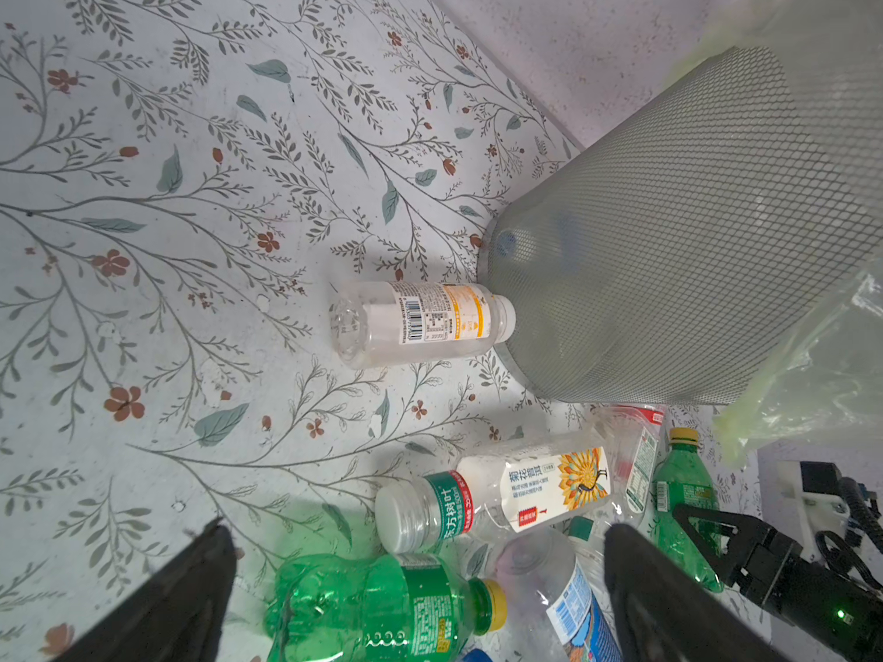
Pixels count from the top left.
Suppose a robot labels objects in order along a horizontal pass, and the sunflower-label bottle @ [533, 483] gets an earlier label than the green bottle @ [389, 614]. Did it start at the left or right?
Right
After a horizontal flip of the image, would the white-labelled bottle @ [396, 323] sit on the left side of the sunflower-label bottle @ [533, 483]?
No
